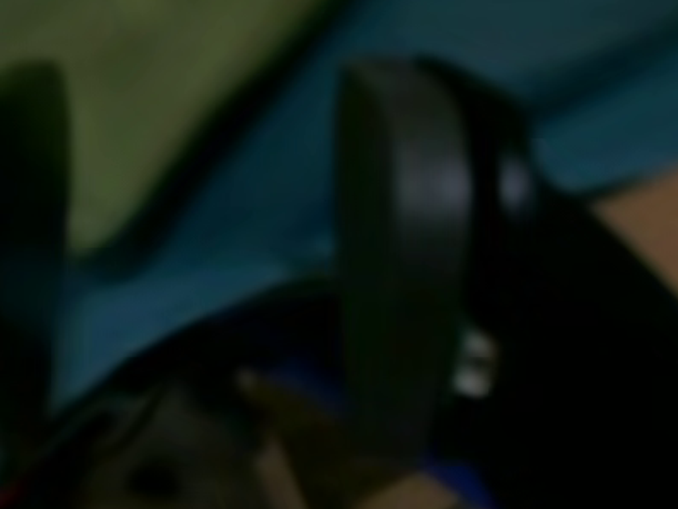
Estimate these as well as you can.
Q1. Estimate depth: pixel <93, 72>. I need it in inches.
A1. 6 inches

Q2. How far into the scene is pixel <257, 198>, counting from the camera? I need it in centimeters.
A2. 16 centimeters

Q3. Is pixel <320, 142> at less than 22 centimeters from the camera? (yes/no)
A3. yes

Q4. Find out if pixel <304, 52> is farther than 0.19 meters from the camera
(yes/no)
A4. no

